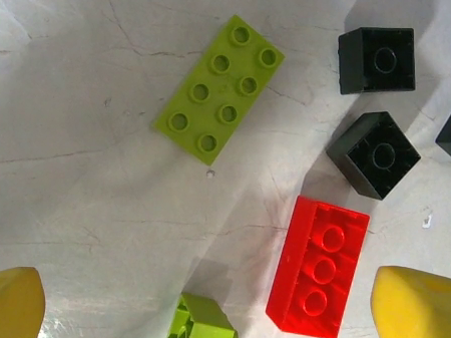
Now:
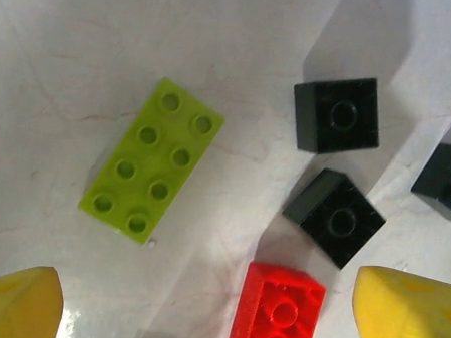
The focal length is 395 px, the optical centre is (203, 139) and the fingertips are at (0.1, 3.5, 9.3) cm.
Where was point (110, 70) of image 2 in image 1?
[180, 12]
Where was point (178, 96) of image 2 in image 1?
[247, 31]
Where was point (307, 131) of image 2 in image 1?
[353, 73]
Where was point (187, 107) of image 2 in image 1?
[255, 41]
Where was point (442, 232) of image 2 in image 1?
out of view
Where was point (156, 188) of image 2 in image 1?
[226, 110]
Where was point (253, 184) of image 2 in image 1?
[300, 124]
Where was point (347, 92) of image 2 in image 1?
[387, 40]
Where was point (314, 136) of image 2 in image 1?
[361, 77]
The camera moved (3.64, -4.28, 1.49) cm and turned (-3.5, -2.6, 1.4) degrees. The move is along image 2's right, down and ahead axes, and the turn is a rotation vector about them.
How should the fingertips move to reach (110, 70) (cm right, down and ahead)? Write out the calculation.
Match in image 1: (180, 12)
Lens distortion: small
Corrected for the turn = (180, 12) rotated by (3.5, 2.6, -1.4) degrees = (194, -15)
Shift in y = -15 - 70 = -85 px
Pixels from centre = -15 - 139 = -154 px
Depth = (focal length * move down - pixels from centre * move ahead) / shift = (395 * (-4.28) - (-154) * 1.49) / (-85) = (-1690.6 - (-229.46)) / (-85) = -1461.14 / (-85) = 17.2 cm
Right of the camera = (x - centre x) * depth / focal length = (110 - 203) * 17.2 / 395 = -4.0 cm
Down from the camera = (y - centre y) * depth / focal length = (70 - 139) * 17.2 / 395 = -3.0 cm
Offset = (right, down, depth) - fingertips = (-4.0, -3.0, 17.2) - (0.1, 3.5, 9.3) = (-4.1, -6.5, 7.9) cm
If I closed now, would that point be between the fingertips? no
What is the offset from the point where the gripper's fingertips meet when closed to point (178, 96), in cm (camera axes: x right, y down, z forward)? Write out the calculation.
Match in image 1: (247, 31)
Lens distortion: small
Corrected for the turn = (247, 31) rotated by (3.5, 2.6, -1.4) degrees = (263, 3)
Shift in y = 3 - 96 = -93 px
Pixels from centre = 3 - 139 = -136 px
Depth = (focal length * move down - pixels from centre * move ahead) / shift = (395 * (-4.28) - (-136) * 1.49) / (-93) = (-1690.6 - (-202.64)) / (-93) = -1487.96 / (-93) = 16.0 cm
Right of the camera = (x - centre x) * depth / focal length = (178 - 203) * 16.0 / 395 = -1.0 cm
Down from the camera = (y - centre y) * depth / focal length = (96 - 139) * 16.0 / 395 = -1.7 cm
Offset = (right, down, depth) - fingertips = (-1.0, -1.7, 16.0) - (0.1, 3.5, 9.3) = (-1.1, -5.2, 6.7) cm
If I closed now, would that point be between the fingertips? no
